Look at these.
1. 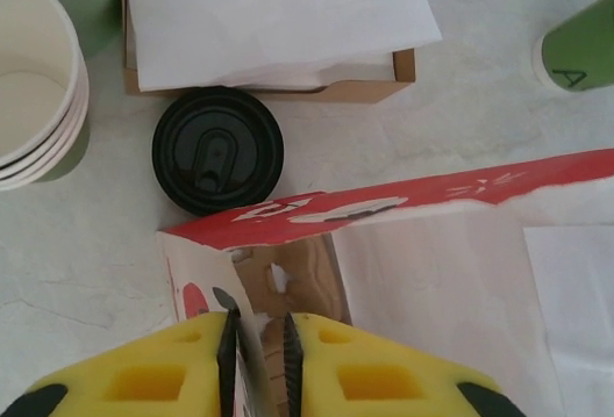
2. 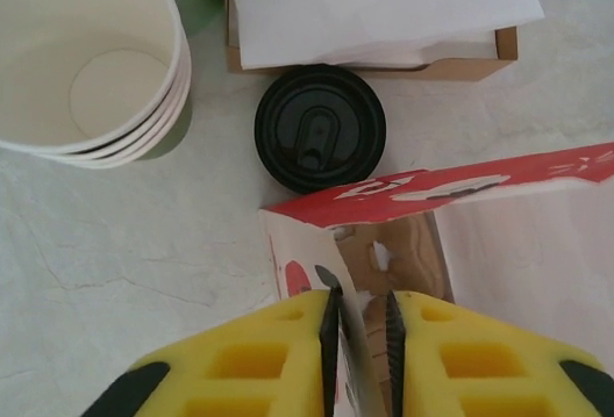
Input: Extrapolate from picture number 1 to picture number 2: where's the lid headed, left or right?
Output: Right
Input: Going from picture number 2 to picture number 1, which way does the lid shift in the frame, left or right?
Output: Left
